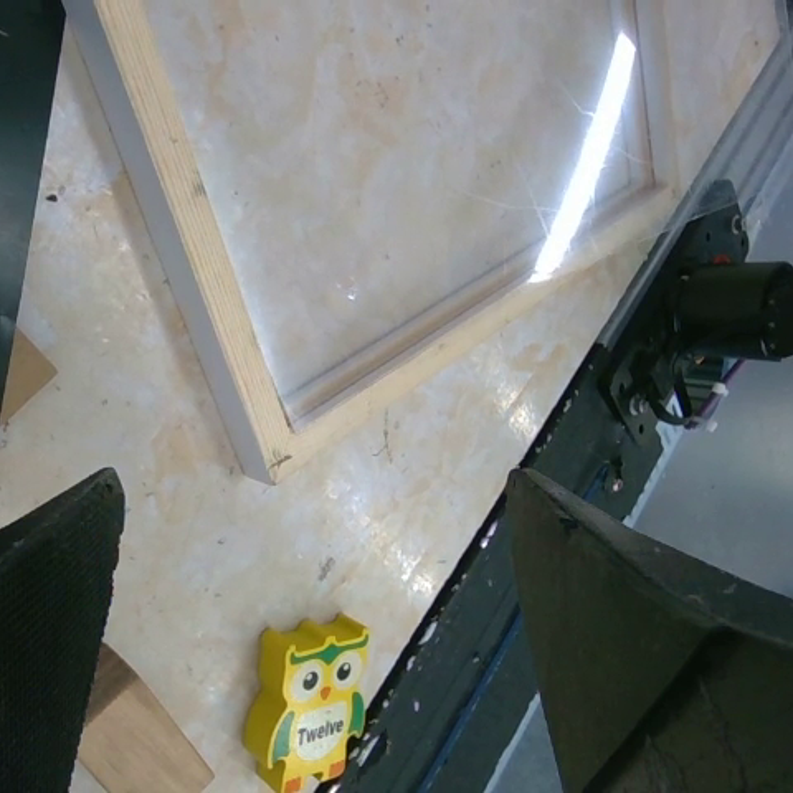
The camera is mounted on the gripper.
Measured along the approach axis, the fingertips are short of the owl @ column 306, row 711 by 1.2 cm.
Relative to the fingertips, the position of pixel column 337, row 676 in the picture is lower.
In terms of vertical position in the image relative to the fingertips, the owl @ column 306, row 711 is further down.
